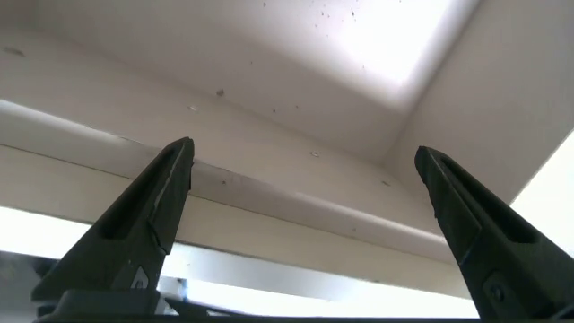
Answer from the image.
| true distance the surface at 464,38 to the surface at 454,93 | 2.1 inches |
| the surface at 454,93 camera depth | 10.0 inches |
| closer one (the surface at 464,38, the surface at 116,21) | the surface at 116,21 |
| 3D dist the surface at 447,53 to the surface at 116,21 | 11.0 inches |
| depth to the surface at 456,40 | 10.5 inches |
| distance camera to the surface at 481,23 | 9.7 inches |
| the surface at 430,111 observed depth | 10.8 inches |
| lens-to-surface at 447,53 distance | 10.7 inches |
